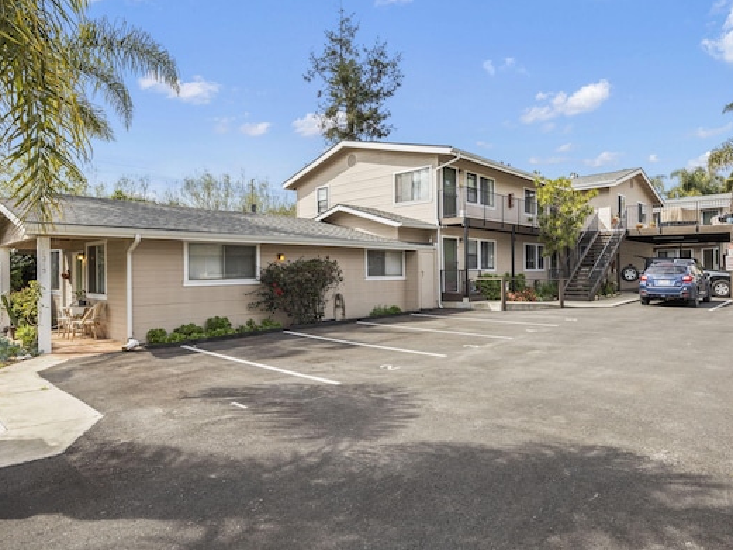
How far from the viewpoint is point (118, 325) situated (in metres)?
11.6

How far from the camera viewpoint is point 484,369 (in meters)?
7.85

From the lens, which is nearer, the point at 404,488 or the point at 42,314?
the point at 404,488

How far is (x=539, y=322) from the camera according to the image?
13.7m

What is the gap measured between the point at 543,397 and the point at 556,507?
3002 mm

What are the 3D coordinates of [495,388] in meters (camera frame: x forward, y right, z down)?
(6.58, 1.81, 1.58)

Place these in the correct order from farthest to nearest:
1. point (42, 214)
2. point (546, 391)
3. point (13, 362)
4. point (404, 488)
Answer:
point (13, 362)
point (546, 391)
point (42, 214)
point (404, 488)

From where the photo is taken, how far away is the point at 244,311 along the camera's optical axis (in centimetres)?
1314

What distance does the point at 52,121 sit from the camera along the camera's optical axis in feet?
15.4

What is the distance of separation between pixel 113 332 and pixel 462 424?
9814 mm

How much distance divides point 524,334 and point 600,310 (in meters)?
7.12

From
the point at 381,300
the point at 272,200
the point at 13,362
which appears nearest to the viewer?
the point at 13,362

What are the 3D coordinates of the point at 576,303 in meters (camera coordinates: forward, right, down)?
(19.15, 8.58, 1.15)

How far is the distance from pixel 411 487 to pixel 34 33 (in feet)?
16.5

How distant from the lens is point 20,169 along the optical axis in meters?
4.82

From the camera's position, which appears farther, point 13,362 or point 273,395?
point 13,362

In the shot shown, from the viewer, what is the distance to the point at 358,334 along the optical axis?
12453 millimetres

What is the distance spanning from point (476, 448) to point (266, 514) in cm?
203

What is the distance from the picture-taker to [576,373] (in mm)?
7389

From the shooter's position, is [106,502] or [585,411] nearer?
[106,502]

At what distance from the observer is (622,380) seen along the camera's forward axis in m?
6.87

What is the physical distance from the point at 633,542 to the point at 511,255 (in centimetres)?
2003

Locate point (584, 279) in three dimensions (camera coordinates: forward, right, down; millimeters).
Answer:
(20872, 9732, 190)
